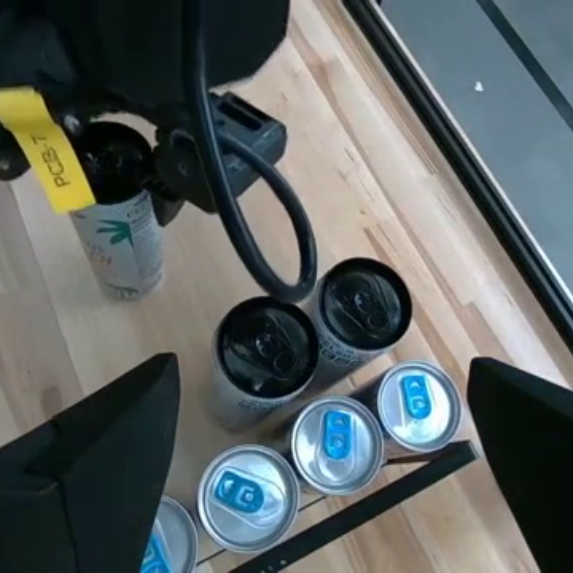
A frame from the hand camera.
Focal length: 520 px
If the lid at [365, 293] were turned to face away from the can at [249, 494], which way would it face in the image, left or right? Right.
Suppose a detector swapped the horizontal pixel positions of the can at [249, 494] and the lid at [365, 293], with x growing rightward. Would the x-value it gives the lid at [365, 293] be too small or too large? Too small.
